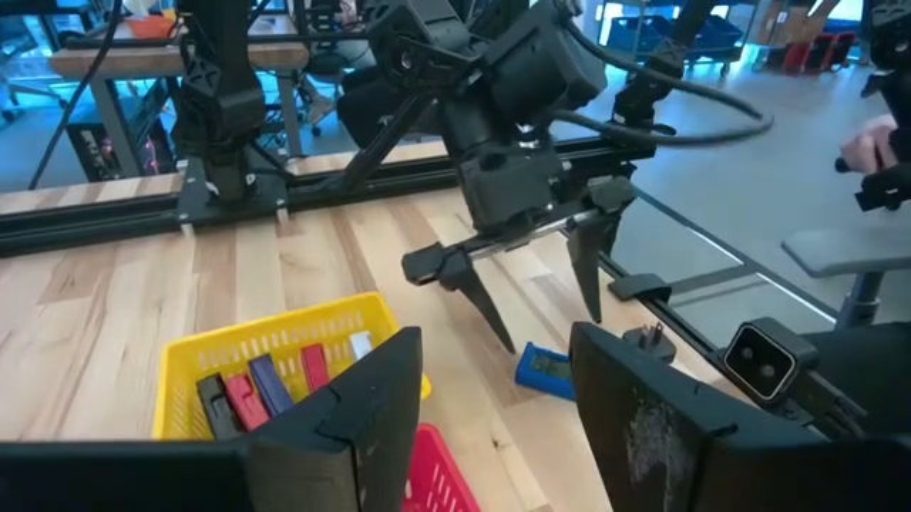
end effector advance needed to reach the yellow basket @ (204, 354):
0.18 metres.
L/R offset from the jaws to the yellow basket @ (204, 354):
Left by 0.19 metres.
